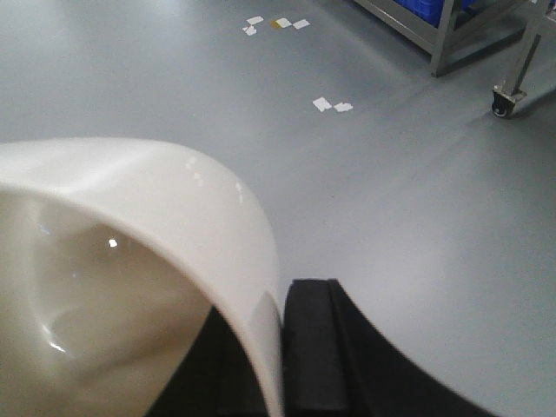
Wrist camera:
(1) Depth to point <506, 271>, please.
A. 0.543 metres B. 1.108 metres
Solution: B
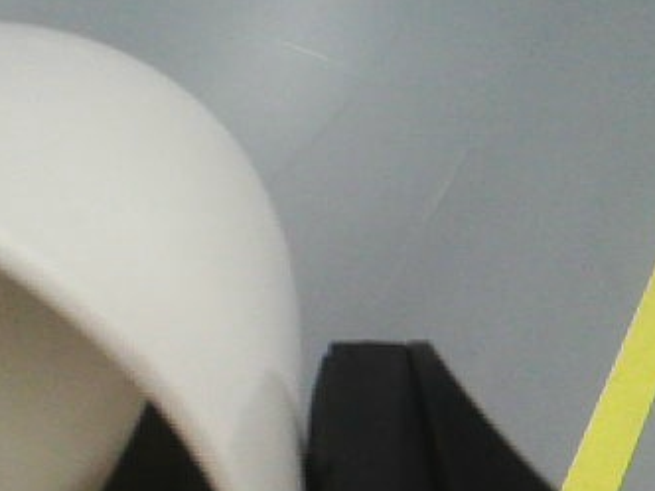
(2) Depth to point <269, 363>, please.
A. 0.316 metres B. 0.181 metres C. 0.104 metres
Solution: C
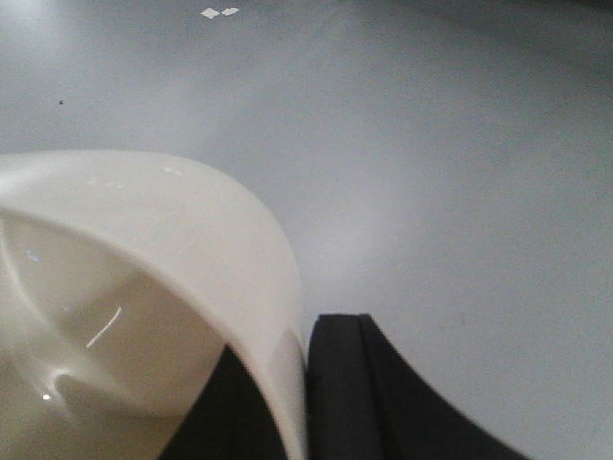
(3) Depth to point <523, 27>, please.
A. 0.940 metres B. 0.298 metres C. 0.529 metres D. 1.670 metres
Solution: D
